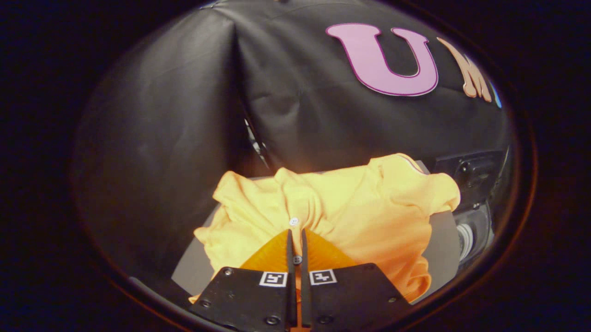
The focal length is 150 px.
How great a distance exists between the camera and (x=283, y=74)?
0.31 meters

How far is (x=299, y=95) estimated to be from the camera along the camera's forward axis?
1.172 feet

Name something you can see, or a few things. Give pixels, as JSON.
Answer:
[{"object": "dark machine", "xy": [475, 185]}, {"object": "grey tabletop", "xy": [441, 253]}, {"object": "crumpled yellow-orange shirt", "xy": [351, 203]}]

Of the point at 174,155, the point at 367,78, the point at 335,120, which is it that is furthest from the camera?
the point at 335,120

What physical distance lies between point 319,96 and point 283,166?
0.27 m

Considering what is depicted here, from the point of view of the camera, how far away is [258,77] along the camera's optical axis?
0.31 m

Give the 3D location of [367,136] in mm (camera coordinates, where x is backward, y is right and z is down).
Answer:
(-425, 216, -126)

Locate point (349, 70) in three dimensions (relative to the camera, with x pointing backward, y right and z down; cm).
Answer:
(-28.8, 13.3, -30.2)

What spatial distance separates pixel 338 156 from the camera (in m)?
0.46

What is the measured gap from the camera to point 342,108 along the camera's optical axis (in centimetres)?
38.0

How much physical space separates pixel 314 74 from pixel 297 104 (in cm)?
11.3

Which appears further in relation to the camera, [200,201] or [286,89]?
[286,89]

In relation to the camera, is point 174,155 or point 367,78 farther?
point 367,78

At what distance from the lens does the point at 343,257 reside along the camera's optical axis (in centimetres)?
8.9

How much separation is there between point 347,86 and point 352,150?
0.22 metres

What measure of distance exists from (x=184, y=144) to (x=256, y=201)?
8.36 inches

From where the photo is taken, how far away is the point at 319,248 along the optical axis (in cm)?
10.7

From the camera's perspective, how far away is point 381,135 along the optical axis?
0.41 meters
